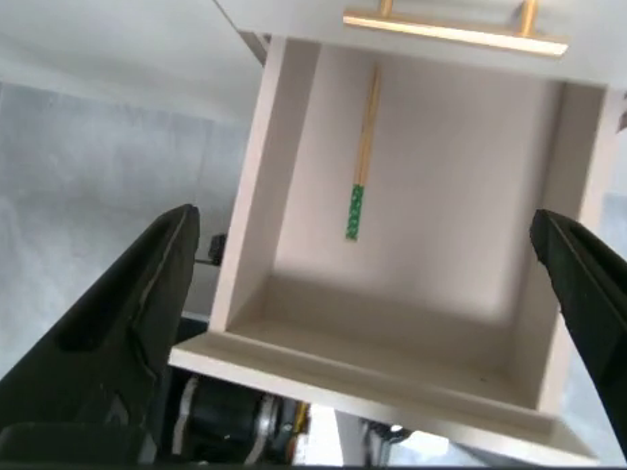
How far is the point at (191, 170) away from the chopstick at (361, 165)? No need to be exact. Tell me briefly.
Around 536 mm, point to point.
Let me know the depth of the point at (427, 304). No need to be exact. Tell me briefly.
Around 579 mm.
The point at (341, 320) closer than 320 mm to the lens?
no
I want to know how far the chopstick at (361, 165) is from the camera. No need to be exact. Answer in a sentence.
I'd estimate 596 mm.
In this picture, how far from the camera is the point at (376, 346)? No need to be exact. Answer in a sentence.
The depth is 570 mm.
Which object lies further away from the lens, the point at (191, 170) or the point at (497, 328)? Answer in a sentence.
The point at (191, 170) sits farther back.
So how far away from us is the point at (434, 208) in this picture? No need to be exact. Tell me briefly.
Looks like 584 mm.
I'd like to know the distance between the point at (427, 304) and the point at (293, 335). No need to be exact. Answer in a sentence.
My estimate is 182 mm.
